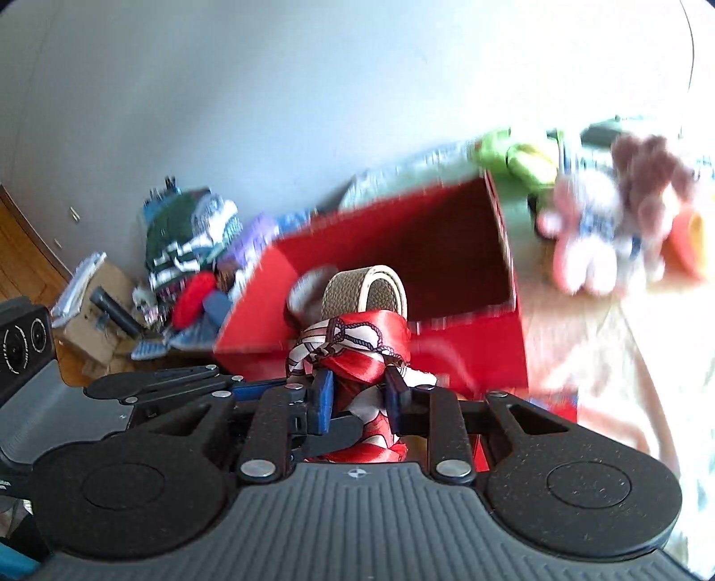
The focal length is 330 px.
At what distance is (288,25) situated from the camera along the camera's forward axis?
0.555m

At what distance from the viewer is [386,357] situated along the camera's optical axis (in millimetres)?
130

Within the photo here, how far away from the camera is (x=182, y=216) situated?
0.762 meters

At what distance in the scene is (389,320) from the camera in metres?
0.135

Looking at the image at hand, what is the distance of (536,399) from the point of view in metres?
0.227

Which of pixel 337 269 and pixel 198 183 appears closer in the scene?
pixel 337 269

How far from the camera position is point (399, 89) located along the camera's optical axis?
2.064ft

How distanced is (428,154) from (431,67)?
20.6 centimetres

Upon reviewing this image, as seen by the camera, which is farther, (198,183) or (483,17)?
(198,183)

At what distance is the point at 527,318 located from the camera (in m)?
0.331

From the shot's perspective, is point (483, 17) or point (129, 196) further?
point (129, 196)

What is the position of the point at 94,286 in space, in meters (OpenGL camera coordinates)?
(-0.998, 0.008, -0.960)

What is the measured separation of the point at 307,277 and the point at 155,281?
59.7 cm

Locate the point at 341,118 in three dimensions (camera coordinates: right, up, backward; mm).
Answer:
(-42, 402, -713)

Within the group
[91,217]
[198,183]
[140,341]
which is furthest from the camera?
[91,217]

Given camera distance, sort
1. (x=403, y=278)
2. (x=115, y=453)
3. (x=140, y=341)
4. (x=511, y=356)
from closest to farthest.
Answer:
(x=115, y=453)
(x=511, y=356)
(x=403, y=278)
(x=140, y=341)

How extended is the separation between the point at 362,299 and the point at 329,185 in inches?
30.76

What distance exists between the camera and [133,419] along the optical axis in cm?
11.8

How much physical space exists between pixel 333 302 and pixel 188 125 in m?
0.940

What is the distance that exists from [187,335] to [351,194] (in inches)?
19.71

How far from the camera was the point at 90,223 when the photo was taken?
4.149 ft

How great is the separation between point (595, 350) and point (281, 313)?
37.6cm

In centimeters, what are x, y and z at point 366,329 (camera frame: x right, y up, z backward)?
(0.3, -1.6, -13.0)
